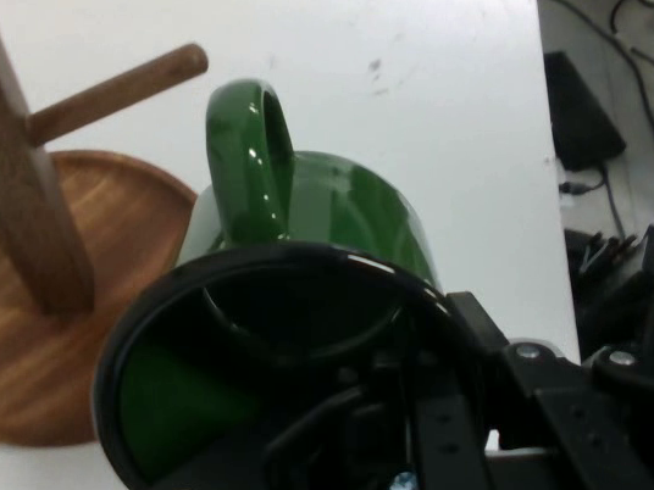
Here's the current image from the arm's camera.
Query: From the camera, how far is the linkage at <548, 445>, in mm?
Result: Around 121 mm.
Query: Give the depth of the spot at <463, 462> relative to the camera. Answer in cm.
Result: It's roughly 10.9 cm from the lens.
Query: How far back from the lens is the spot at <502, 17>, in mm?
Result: The spot at <502, 17> sits about 474 mm away.
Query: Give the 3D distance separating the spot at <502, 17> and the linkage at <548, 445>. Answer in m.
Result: 0.402 m
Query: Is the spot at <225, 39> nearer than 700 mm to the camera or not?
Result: yes
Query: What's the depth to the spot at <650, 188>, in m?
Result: About 1.087 m.
